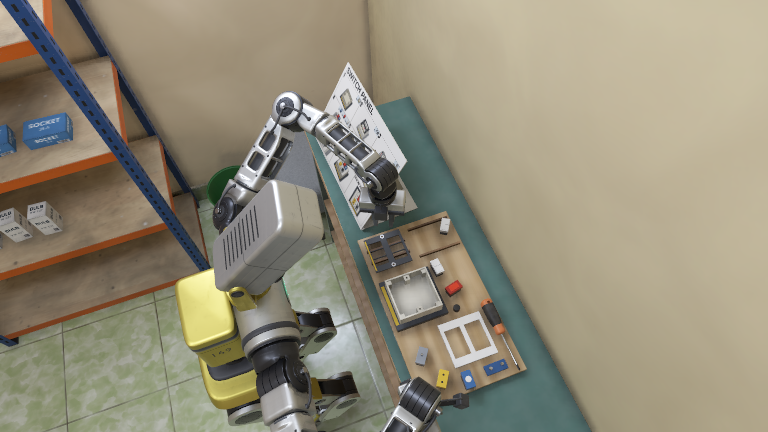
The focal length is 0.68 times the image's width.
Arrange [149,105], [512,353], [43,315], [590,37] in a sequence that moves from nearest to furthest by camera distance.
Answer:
[590,37] < [512,353] < [149,105] < [43,315]

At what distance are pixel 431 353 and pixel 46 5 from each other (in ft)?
4.362

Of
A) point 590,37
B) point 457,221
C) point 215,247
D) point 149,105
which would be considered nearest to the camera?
point 590,37

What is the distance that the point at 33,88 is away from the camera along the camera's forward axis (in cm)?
176.2

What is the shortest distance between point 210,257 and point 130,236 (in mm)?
544

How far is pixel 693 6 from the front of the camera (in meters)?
0.640

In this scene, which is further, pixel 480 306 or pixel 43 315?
pixel 43 315

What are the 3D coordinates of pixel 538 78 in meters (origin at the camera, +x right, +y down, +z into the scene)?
(0.301, -0.268, 1.032)

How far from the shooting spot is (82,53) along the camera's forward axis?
1.821 m

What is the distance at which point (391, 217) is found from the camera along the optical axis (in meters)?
1.347

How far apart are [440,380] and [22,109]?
1.561 metres

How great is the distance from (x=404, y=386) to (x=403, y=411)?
0.387ft

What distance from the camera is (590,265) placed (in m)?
1.067

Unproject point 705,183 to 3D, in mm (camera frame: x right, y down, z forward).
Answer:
(430, -43, 710)

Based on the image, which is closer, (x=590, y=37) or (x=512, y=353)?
(x=590, y=37)

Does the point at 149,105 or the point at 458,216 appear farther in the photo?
the point at 149,105

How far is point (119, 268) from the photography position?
2355 mm

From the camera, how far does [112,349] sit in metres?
2.266

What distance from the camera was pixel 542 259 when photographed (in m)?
1.275

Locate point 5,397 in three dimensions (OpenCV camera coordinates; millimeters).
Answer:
(-1550, 743, 2172)

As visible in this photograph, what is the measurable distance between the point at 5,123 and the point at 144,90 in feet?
1.593

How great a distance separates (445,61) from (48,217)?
1490 millimetres

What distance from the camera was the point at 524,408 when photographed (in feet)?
4.393
